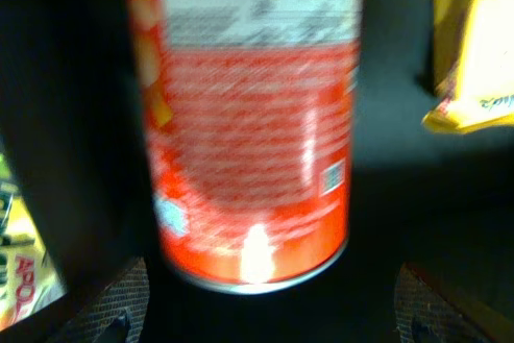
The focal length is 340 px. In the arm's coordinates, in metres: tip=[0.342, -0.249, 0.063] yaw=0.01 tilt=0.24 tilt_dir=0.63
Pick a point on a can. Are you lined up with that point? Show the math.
Can: at (247, 30)
Spot straight below the gripper: (266, 275)
Gap right in the image ≈ -0.005 m
Gap up in the image ≈ 0.065 m
Image right, in the arm's axes = (cos(yaw), sin(yaw)) = (cos(0.01), sin(0.01)) = (1.000, 0.010)
Image up, in the arm's axes = (-sin(yaw), cos(yaw)) = (-0.010, 1.000)
Move = gap right × image right + gap up × image up = -0.005 × (1.000, 0.010) + 0.065 × (-0.010, 1.000) = (-0.006, 0.065) m
New position = tip + move = (0.342, -0.249) + (-0.006, 0.065) = (0.336, -0.184) m
Length of the move = √((-0.006)² + 0.065²) = 0.065 m
Lined up (within 0.02 m)? 0.065 ≥ 0.02, so no
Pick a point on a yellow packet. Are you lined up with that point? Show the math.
Yellow packet: at (494, 2)
Spot straight below the gripper: (266, 275)
Gap right in the image ≈ 0.088 m
Gap up in the image ≈ 0.077 m
Image right, in the arm's axes = (cos(yaw), sin(yaw)) = (cos(0.01), sin(0.01)) = (1.000, 0.010)
Image up, in the arm's axes = (-sin(yaw), cos(yaw)) = (-0.010, 1.000)
Move = gap right × image right + gap up × image up = 0.088 × (1.000, 0.010) + 0.077 × (-0.010, 1.000) = (0.087, 0.078) m
New position = tip + move = (0.342, -0.249) + (0.087, 0.078) = (0.429, -0.171) m
Length of the move = √(0.087² + 0.078²) = 0.117 m
Lined up (within 0.02 m)? 0.117 ≥ 0.02, so no
